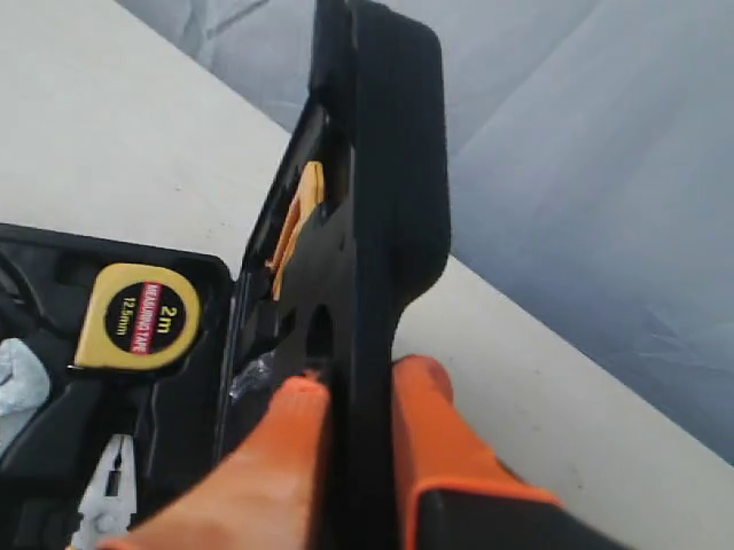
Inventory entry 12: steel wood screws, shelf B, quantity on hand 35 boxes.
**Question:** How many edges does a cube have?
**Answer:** Twelve edges

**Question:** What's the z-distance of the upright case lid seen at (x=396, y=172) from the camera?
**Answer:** 4.6 inches

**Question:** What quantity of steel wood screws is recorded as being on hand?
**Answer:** 35 boxes

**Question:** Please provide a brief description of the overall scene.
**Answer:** An open black case rests on a pale surface, with one side raised upright between orange gripper fingers. Several items are stored in the case, including a yellow measuring tape and a tool with metal jaws. A light grey-blue, slightly wrinkled material is visible in the background.

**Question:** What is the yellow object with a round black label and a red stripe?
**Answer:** It is a measuring tape.

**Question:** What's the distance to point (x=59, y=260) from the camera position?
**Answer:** 11.9 inches

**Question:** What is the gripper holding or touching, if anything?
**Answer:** The raised black case lid

